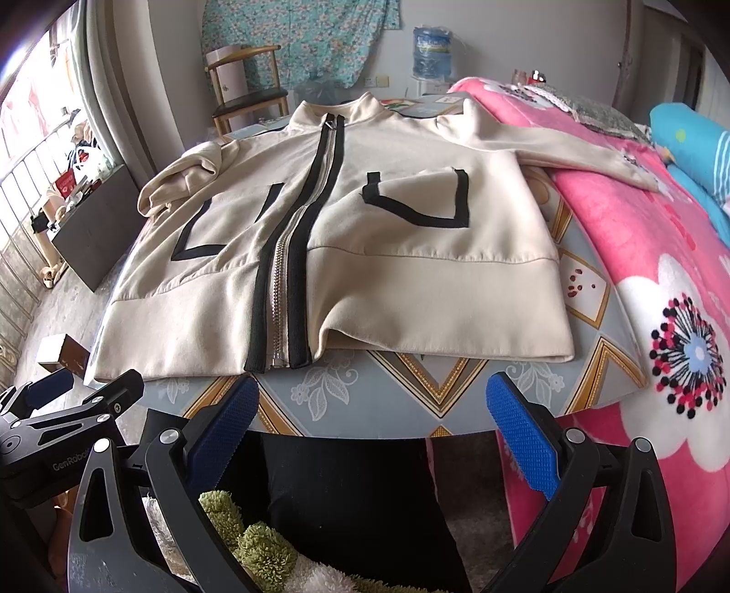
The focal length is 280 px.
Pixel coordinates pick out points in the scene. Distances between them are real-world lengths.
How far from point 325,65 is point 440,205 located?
189.3cm

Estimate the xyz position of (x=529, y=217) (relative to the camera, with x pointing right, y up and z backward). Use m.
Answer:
(0.158, 0.082, -0.241)

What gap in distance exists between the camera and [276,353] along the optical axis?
176 millimetres

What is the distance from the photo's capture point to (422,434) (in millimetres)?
162

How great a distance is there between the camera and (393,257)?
0.228m

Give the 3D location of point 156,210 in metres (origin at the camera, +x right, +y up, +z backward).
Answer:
(-0.327, 0.135, -0.317)

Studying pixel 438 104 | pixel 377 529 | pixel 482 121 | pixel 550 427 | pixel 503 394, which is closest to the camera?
pixel 550 427

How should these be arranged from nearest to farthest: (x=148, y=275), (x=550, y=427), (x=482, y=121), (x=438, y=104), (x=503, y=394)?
(x=550, y=427) → (x=503, y=394) → (x=148, y=275) → (x=482, y=121) → (x=438, y=104)

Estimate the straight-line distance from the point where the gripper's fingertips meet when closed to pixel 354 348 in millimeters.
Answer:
63

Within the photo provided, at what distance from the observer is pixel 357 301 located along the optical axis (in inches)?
7.77

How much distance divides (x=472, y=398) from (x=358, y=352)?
0.084 meters

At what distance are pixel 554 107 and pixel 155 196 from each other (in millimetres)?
980

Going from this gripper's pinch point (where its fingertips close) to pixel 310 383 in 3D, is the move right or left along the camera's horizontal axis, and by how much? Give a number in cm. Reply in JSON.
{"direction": "left", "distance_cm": 4.3}

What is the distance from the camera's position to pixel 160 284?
0.761 ft

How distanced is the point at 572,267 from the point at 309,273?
0.774ft

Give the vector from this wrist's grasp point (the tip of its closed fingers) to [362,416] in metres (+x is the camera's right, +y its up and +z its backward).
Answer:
(-0.008, -0.039, -0.041)

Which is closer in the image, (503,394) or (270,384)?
(503,394)

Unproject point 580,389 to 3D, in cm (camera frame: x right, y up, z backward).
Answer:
(15.4, -6.7, -15.7)

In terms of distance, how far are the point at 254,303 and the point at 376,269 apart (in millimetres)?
97

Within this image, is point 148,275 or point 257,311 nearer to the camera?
point 257,311

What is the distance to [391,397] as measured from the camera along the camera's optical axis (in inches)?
6.91

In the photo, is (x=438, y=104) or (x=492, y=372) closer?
(x=492, y=372)

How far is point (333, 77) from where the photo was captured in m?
1.456

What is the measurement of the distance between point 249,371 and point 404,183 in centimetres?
22.3

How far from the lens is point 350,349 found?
0.193 m

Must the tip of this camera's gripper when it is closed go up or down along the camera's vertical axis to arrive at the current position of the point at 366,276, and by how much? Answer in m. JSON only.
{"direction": "up", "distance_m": 0.054}

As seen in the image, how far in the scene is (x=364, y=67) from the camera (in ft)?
4.734
